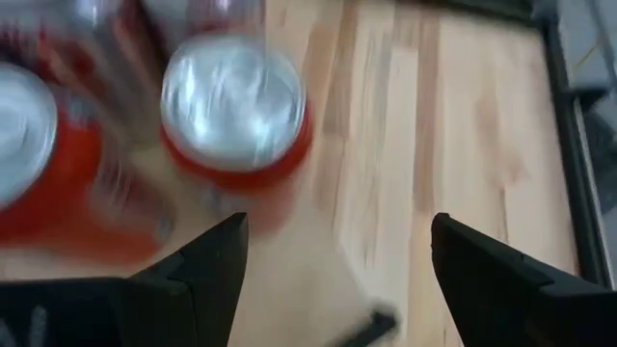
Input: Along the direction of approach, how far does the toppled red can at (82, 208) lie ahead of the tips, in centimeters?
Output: 1.1 cm
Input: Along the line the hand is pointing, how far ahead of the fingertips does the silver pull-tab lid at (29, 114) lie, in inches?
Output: 0.3 in
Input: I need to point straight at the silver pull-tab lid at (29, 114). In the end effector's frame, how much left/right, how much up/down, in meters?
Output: 0.105 m to the left and 0.038 m up
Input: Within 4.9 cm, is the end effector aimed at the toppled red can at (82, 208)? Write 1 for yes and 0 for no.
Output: 0
